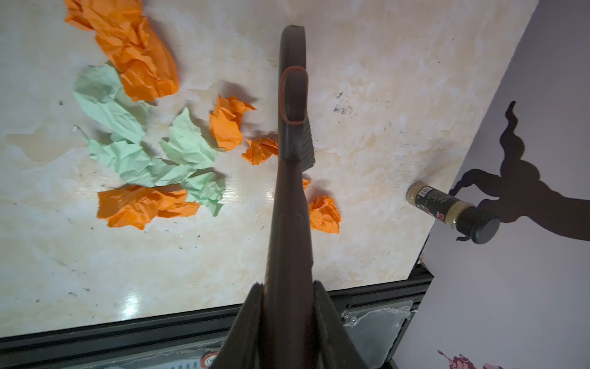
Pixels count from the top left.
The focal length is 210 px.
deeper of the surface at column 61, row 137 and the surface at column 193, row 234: the surface at column 193, row 234
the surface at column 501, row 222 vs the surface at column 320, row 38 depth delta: 14.5 cm
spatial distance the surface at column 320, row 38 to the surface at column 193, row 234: 25.5 cm
